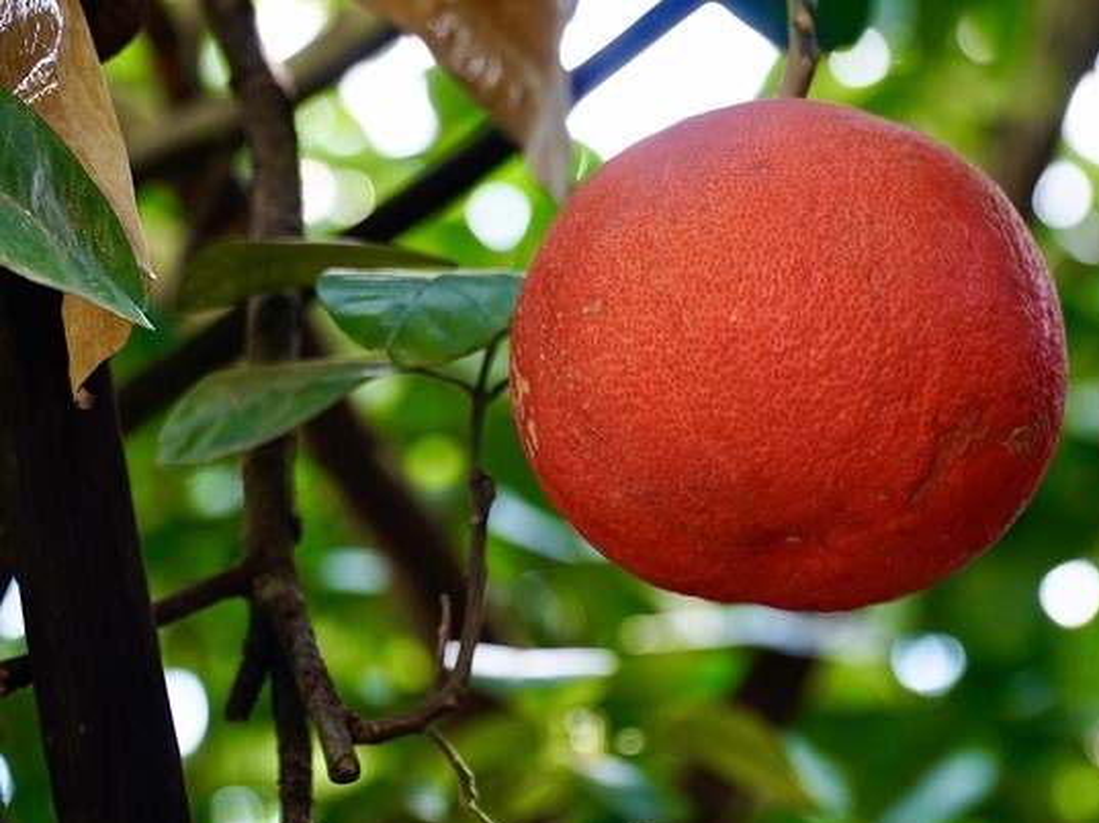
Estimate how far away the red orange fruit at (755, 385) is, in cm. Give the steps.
Endpoints: (511, 361), (1069, 361)
True size ~ 11.1 cm
Size in pixels = 1069 - 511 = 558 px
Focal length ~ 3430 px
Depth = focal length * true size / size in pixels = 3430 * 11.1 / 558 = 68.2 cm
